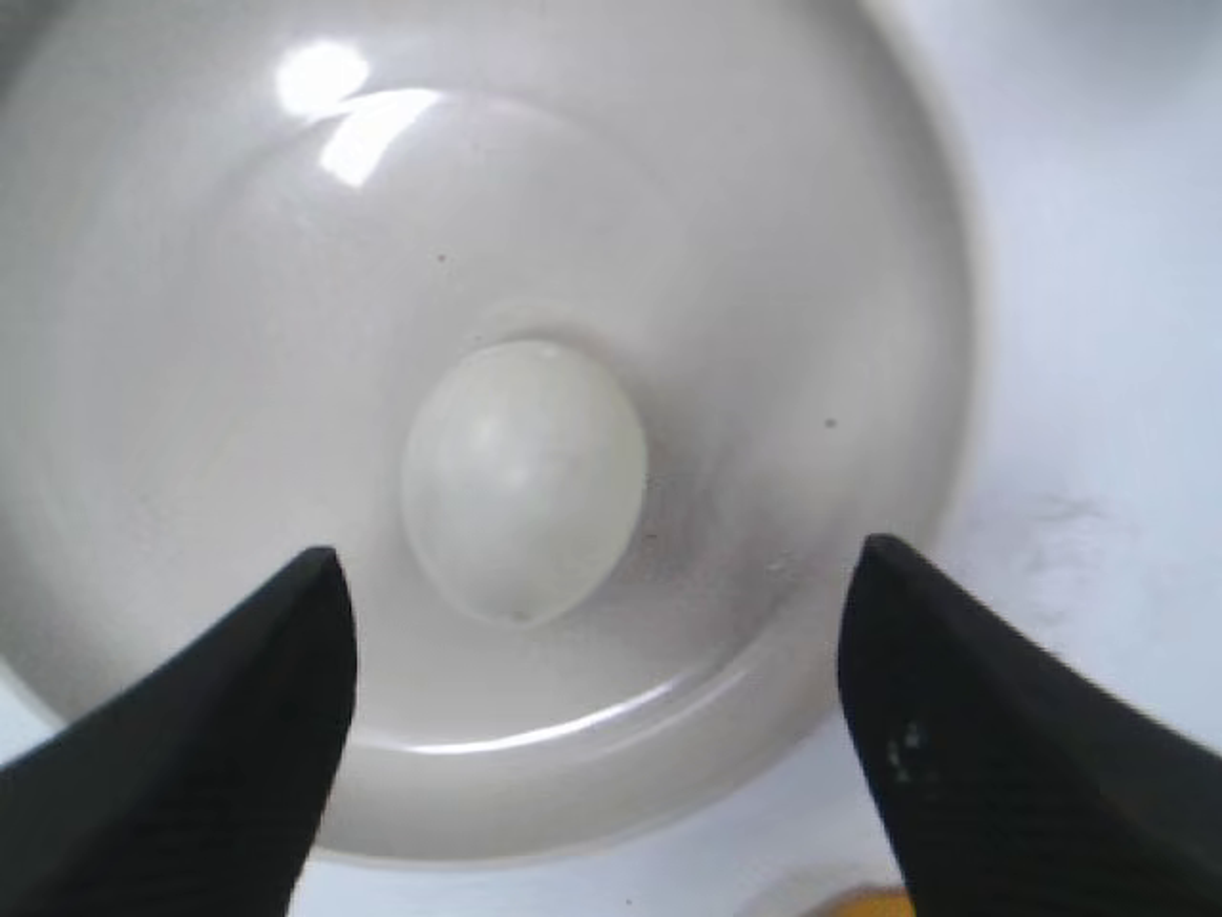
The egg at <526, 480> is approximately two inches in width.
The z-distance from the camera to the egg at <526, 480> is nine inches.
